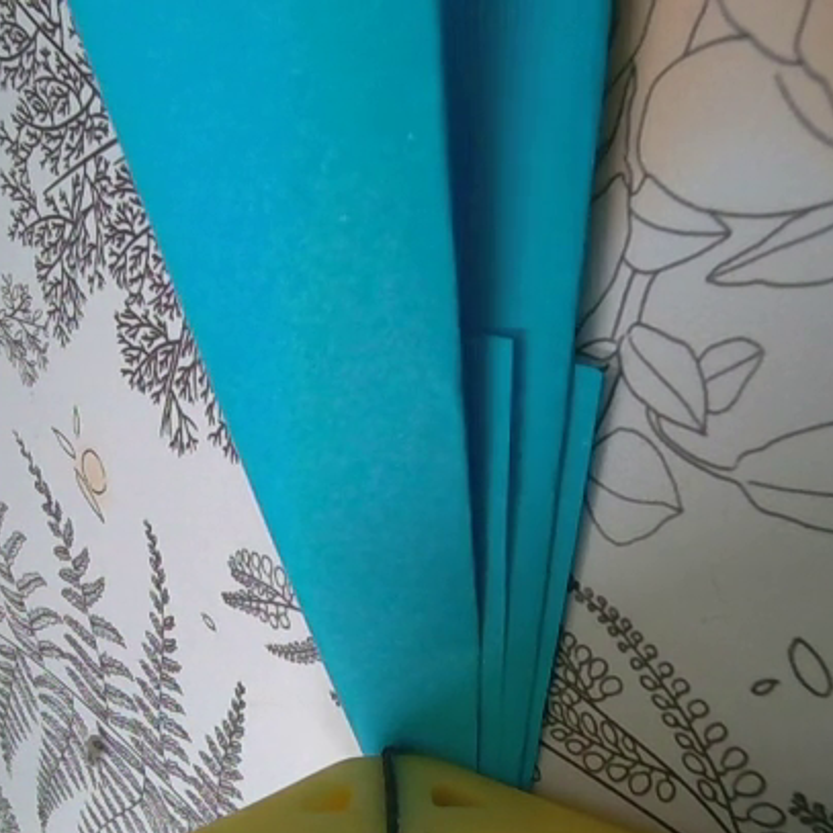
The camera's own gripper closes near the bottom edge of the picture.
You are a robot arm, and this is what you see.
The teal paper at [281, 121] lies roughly 72 millimetres from the fingertips.
